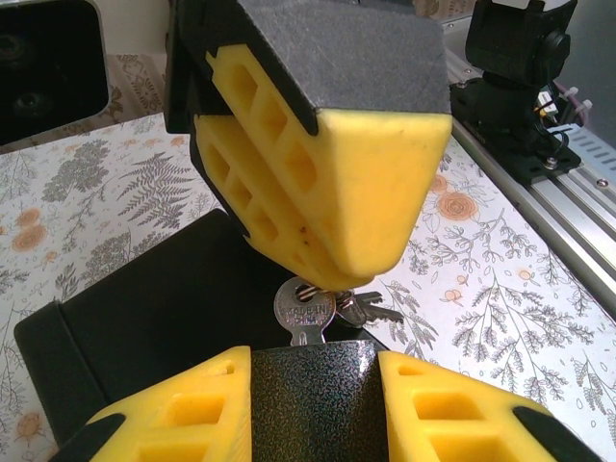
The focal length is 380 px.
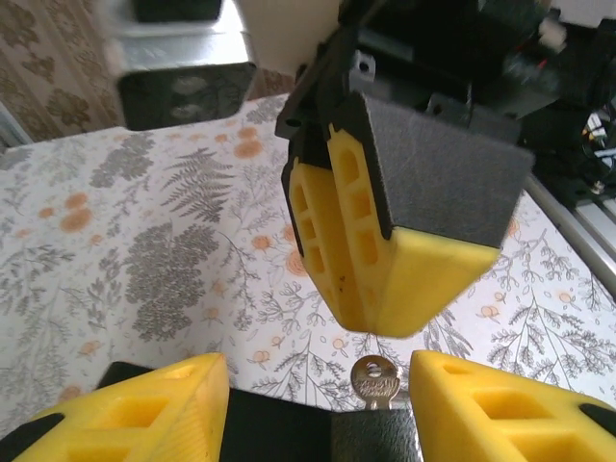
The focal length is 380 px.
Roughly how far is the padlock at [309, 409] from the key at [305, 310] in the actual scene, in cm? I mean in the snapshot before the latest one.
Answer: About 2.7 centimeters.
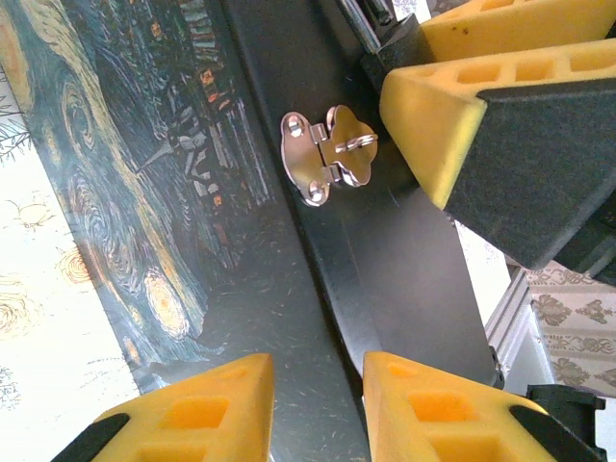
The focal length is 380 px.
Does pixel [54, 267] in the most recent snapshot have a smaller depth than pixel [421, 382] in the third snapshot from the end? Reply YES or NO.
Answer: NO.
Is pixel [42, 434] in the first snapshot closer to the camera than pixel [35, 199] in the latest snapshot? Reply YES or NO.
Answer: NO.
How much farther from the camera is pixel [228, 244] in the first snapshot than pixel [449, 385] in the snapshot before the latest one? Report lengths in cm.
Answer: 9.8 centimeters.
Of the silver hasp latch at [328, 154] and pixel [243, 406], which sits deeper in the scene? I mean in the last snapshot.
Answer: The silver hasp latch at [328, 154].
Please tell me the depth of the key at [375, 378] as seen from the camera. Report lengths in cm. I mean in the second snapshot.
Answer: About 12.1 centimeters.
